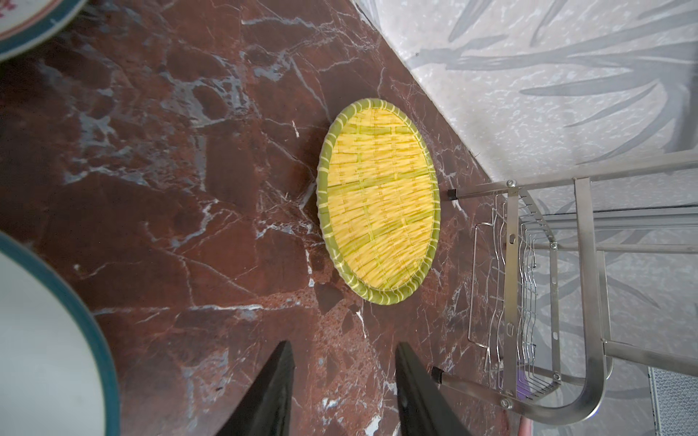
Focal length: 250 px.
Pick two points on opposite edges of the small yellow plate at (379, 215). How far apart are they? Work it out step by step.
Actual span ≈ 17.1 cm
Opposite edges: (371, 98), (385, 304)
Apparent span = √((385 - 371)² + (304 - 98)²) = 206 px
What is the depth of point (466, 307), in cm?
38.6
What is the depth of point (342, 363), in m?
0.207
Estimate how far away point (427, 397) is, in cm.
6.6
